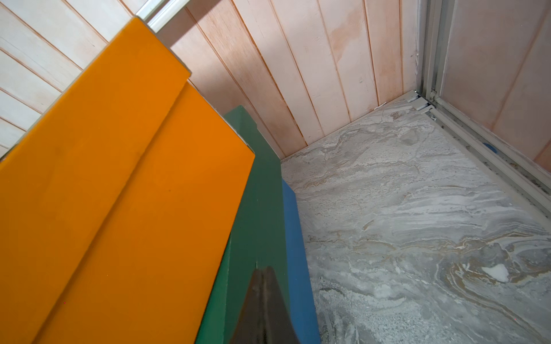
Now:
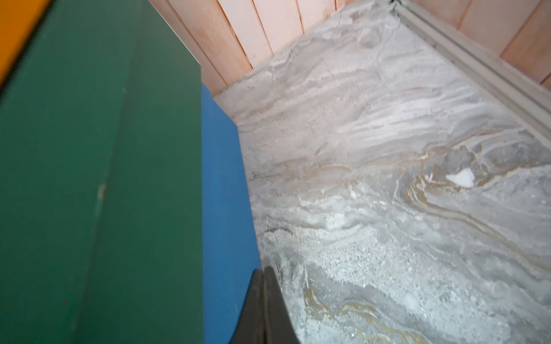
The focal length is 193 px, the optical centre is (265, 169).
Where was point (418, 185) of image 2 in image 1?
[457, 271]
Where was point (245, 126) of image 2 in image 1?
[302, 195]
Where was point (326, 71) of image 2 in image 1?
[371, 159]
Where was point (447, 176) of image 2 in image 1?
[483, 268]
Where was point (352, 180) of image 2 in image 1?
[396, 257]
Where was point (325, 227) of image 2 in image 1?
[373, 295]
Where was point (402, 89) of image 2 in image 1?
[438, 184]
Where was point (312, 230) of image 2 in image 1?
[362, 295]
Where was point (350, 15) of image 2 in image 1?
[391, 115]
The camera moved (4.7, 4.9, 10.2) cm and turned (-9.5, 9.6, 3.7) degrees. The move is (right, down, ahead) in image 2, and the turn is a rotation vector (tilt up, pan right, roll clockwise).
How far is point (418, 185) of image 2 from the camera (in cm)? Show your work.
Match in image 1: (457, 271)
Lens distortion: small, but non-square pixels can throw off triangulation
Depth by eye ≈ 21.1 cm
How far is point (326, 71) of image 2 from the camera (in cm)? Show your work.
Match in image 1: (371, 159)
Lens distortion: small, but non-square pixels can throw off triangulation
Depth by eye ≈ 31.2 cm
